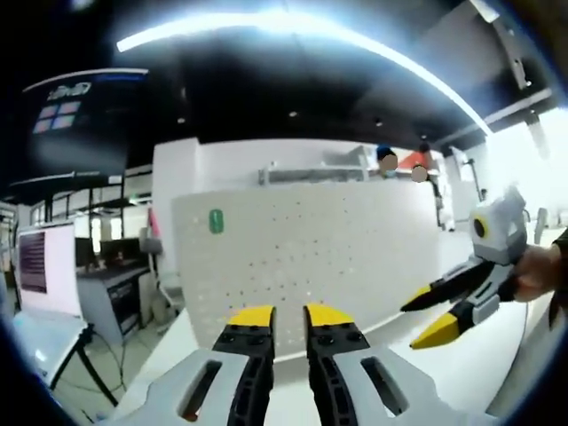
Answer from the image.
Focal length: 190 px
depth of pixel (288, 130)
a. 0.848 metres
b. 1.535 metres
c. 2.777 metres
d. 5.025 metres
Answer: c
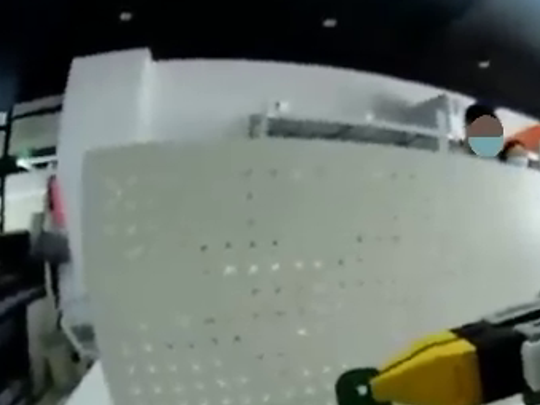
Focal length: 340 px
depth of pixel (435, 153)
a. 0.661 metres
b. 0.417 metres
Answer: b
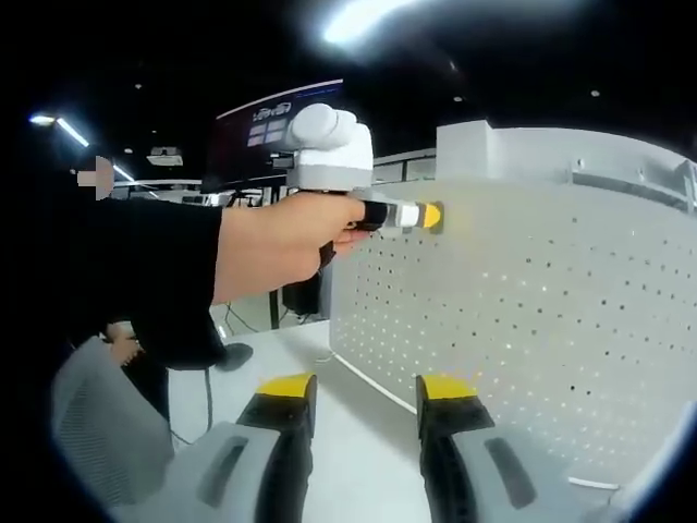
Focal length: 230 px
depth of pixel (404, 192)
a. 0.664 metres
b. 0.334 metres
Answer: b
